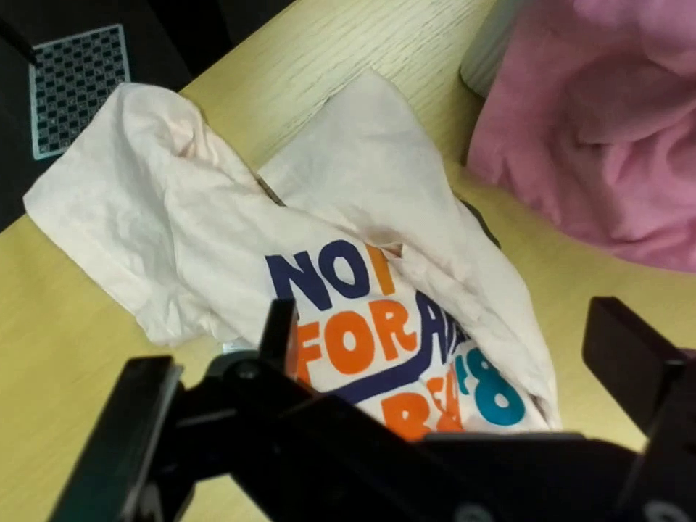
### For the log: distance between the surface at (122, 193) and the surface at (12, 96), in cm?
93.2 centimetres.

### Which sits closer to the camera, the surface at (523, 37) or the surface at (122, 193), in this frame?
The surface at (523, 37).

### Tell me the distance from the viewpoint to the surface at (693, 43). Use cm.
19.1 centimetres.

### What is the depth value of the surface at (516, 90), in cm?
29.3 centimetres.

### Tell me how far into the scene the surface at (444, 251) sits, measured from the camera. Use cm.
32.3 centimetres.

